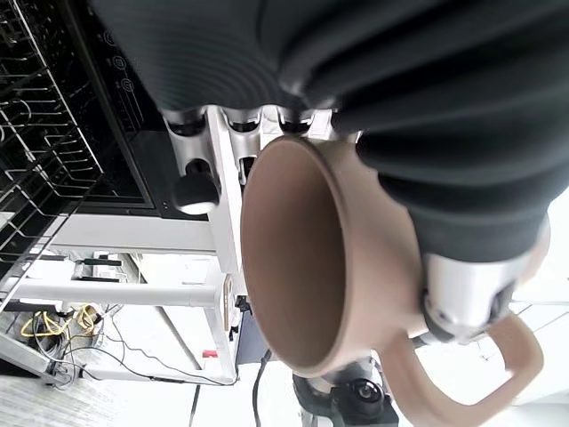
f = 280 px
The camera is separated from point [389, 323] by 9.4 centimetres.
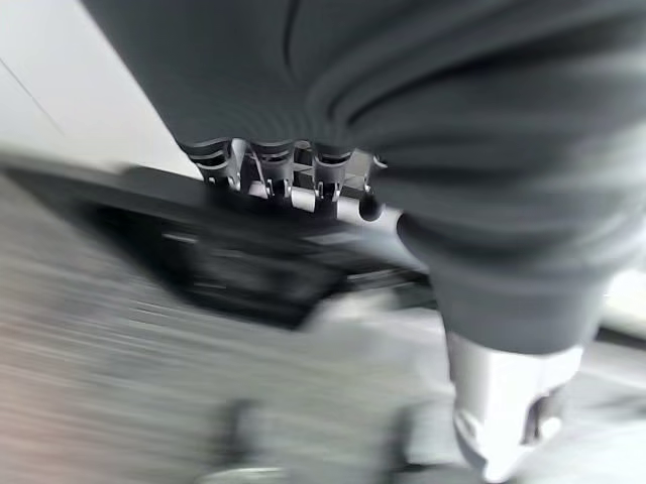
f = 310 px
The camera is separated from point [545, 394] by 10.4 centimetres.
